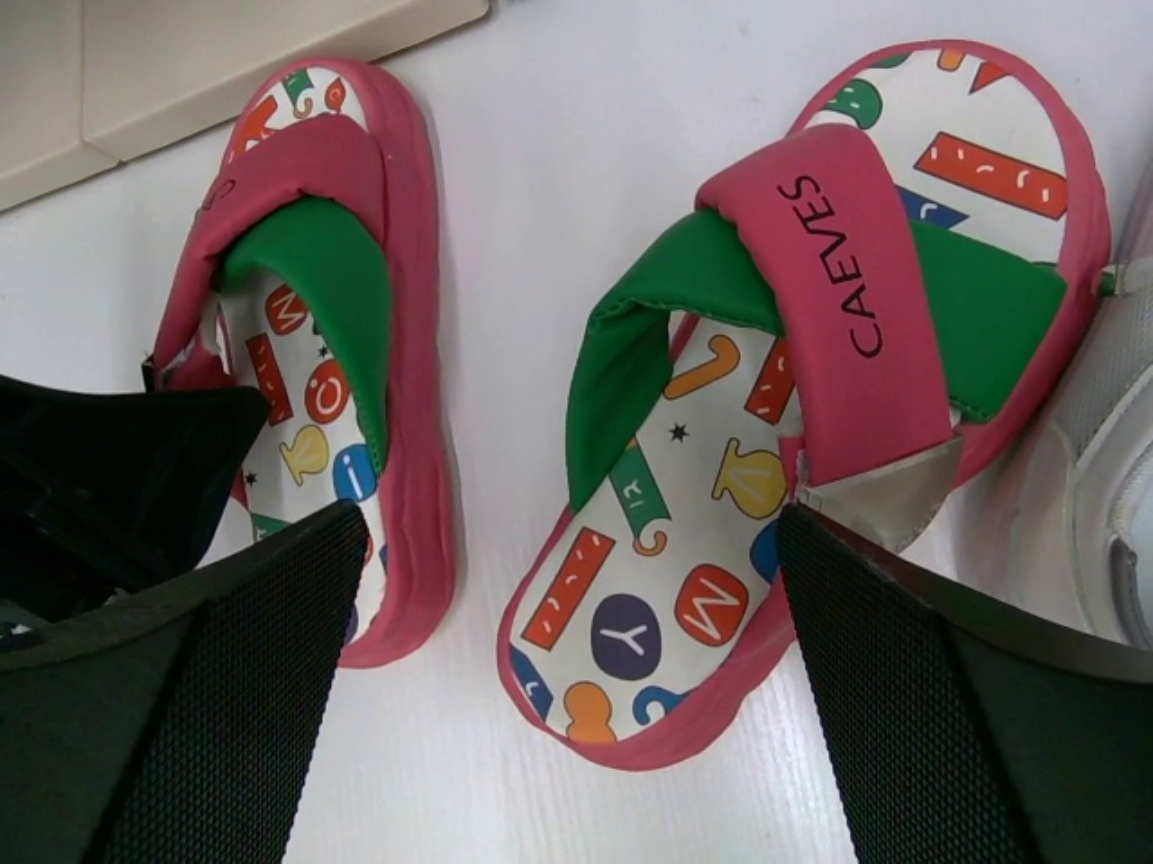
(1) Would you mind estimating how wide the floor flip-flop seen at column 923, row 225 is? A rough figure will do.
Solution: 10 cm
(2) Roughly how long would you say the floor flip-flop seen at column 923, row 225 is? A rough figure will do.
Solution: 24 cm
